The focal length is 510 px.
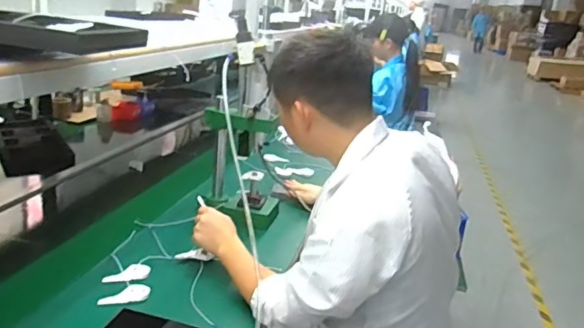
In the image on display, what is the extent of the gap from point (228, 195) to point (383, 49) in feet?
4.85

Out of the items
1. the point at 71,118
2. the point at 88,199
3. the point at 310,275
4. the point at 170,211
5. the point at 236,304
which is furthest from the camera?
the point at 88,199

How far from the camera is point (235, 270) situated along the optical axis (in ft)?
3.31

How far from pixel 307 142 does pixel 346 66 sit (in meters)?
0.16

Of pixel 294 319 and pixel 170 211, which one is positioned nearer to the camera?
pixel 294 319

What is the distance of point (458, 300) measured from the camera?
97.80 inches

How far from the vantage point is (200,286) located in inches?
41.27

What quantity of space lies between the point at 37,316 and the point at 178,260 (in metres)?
0.31

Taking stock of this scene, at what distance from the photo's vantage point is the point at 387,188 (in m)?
0.85

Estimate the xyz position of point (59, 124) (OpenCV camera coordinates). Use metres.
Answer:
(-1.027, -0.174, 2.187)

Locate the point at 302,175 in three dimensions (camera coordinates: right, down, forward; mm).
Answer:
(33, 37, 1765)

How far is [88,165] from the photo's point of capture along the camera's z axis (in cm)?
180.9

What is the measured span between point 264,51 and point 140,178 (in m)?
1.53

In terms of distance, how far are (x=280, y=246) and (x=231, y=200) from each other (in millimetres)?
203

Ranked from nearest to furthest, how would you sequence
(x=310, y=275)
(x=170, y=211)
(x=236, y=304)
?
(x=310, y=275) → (x=236, y=304) → (x=170, y=211)

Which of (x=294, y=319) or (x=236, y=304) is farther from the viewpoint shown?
(x=236, y=304)

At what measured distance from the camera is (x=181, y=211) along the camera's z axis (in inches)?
53.31

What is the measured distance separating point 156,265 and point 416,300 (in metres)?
0.54

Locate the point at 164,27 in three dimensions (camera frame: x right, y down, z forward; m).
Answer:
(-0.667, -0.715, 2.621)

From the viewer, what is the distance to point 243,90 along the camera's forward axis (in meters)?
1.27

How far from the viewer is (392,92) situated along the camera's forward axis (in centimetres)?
254.9

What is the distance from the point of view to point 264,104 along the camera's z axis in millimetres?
1271

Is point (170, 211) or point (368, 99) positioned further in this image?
point (170, 211)
